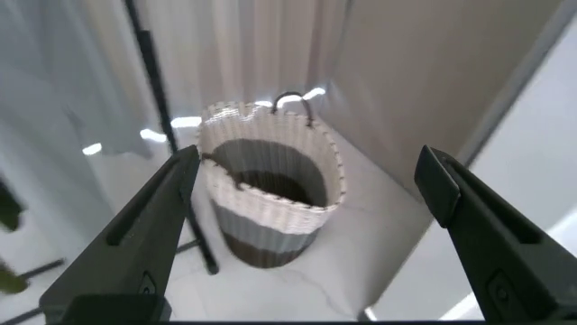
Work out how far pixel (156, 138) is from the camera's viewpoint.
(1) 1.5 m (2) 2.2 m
(1) 1.5 m

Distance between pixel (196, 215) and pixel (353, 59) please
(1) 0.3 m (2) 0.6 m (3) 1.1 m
(3) 1.1 m

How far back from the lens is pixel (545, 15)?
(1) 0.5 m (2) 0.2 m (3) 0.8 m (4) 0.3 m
(3) 0.8 m

